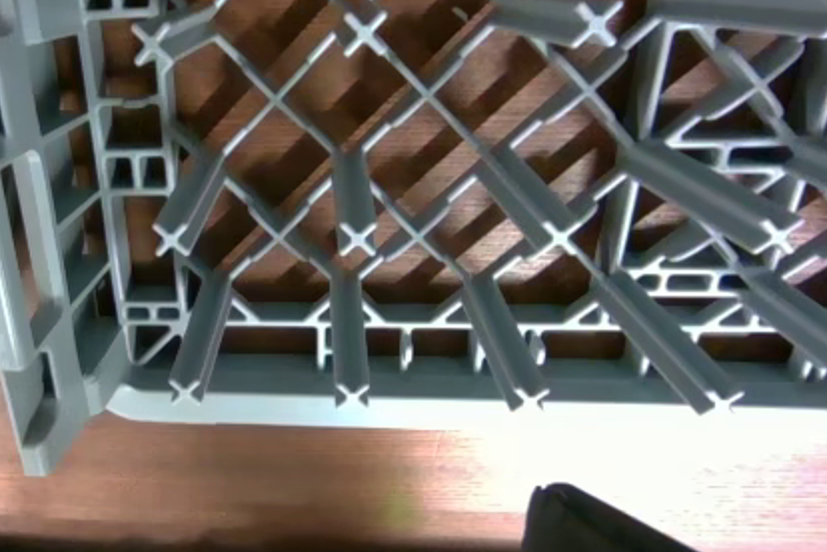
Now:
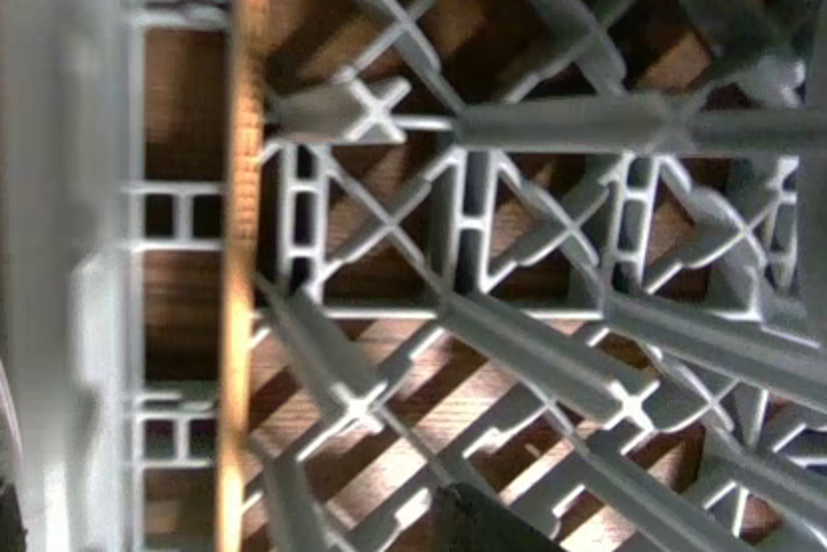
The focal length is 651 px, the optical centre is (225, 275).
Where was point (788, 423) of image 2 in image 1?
out of view
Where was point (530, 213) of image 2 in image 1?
out of view
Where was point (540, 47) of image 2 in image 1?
out of view
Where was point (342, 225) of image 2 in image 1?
out of view
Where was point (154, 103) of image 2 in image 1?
out of view
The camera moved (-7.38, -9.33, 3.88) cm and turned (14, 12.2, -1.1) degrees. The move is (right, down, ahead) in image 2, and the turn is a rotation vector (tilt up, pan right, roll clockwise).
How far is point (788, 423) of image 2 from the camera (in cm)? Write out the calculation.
In image 1: out of view, so can't triangulate
Depth ~ 21.2 cm
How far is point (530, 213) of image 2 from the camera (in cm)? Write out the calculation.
In image 1: out of view, so can't triangulate
Depth ~ 19.5 cm
